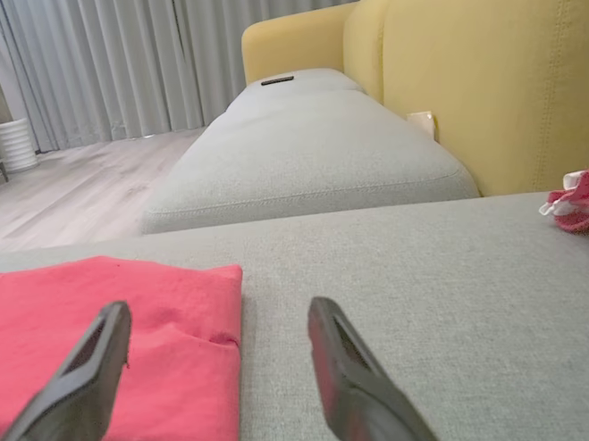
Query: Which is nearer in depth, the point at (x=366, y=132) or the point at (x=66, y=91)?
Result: The point at (x=366, y=132).
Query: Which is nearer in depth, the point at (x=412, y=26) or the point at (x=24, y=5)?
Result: The point at (x=412, y=26).
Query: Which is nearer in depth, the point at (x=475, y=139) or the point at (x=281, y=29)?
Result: The point at (x=475, y=139).
